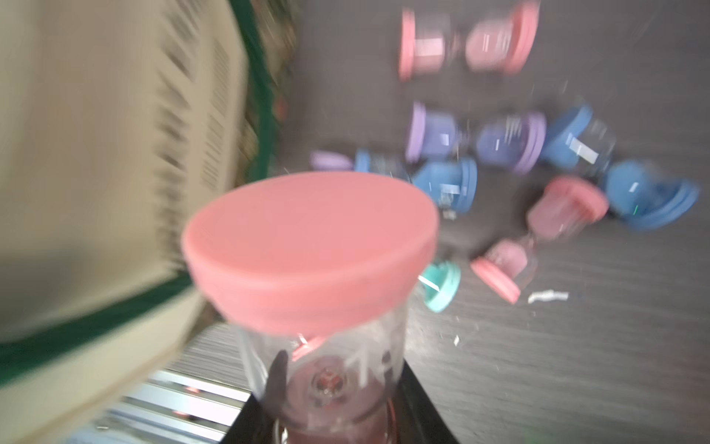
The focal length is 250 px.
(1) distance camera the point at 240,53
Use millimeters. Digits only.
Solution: 142
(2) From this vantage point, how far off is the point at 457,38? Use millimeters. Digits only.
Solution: 246
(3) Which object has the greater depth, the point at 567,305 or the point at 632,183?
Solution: point at 567,305
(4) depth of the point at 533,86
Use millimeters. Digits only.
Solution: 236
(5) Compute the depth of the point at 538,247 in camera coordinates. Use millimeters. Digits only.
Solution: 237
